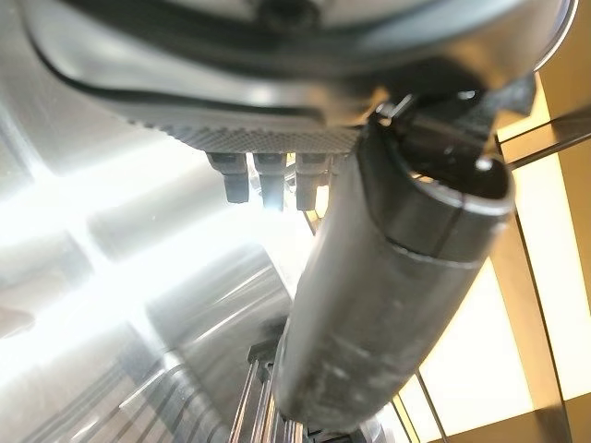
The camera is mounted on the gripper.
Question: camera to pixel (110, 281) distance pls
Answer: Roughly 36.3 centimetres.

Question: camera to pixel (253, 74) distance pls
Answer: Roughly 4.8 centimetres.

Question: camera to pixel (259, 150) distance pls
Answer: Roughly 8.4 centimetres.

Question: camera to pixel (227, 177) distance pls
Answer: Roughly 16.1 centimetres.

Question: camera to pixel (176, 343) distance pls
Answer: Roughly 38.4 centimetres.

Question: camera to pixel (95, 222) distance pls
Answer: Roughly 34.8 centimetres.

